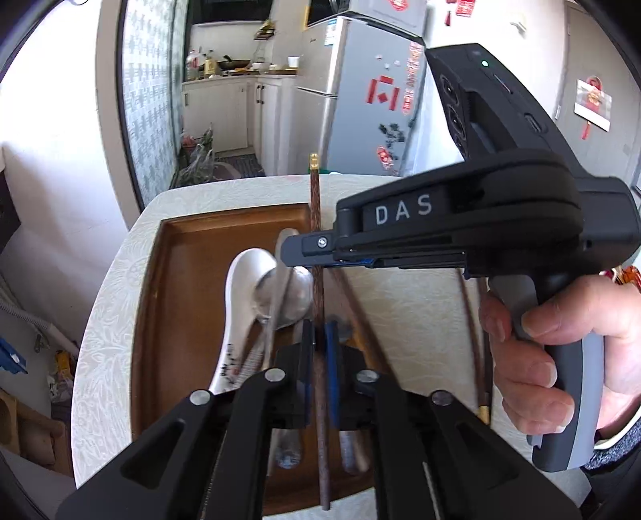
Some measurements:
the spoons at (x=248, y=295) depth: 0.184 m
range to pixel (x=407, y=351): 0.194 m
distance between the tray at (x=175, y=288) and the spoons at (x=248, y=295): 0.080 m
range to the tray at (x=175, y=288): 0.201 m
pixel (x=290, y=160) distance to camera: 1.178 m
